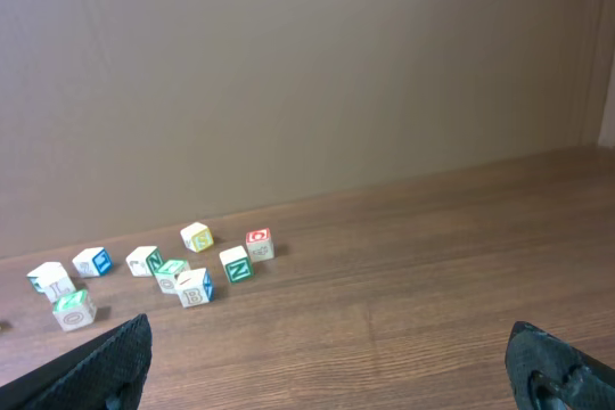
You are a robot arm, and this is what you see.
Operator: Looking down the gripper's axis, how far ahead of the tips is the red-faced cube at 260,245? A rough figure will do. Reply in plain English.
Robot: Moving straight along its axis, the tool tip reaches the level of the red-faced cube at 260,245 after 13in.
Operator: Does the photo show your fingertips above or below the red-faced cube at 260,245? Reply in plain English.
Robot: The fingertips appear below the red-faced cube at 260,245 in the photo.
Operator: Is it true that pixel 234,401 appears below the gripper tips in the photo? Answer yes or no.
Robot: Yes.
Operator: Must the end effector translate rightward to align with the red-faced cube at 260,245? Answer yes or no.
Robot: No.
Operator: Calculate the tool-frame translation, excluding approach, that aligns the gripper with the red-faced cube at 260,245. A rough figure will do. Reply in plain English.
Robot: In the gripper's frame, pointing the fingers straight at the red-faced cube at 260,245 calls for a shift of 4in left and 7in down.
